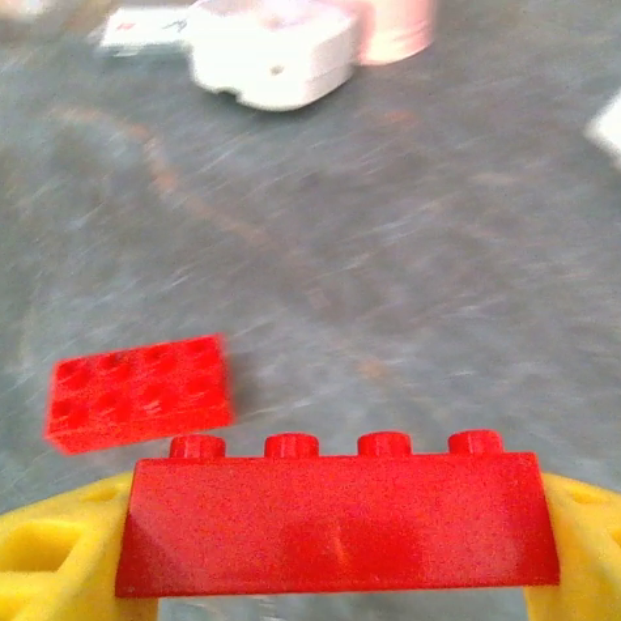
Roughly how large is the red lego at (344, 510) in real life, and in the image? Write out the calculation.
True size ≈ 6.5 cm
Opposite edges: (127, 517), (546, 505)
Size in pixels = sqrt((546 - 127)^2 + (517 - 505)^2) = 419 px
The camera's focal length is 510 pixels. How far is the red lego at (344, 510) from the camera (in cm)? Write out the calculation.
Distance = focal length * true size / size in pixels = 510 * 6.5 / 419 = 7.9 cm
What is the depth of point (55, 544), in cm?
7.1
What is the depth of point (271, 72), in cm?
28.8
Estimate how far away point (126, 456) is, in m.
0.192
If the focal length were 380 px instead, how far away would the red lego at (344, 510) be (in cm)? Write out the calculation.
Distance = focal length * true size / size in pixels = 380 * 6.5 / 419 = 5.9 cm
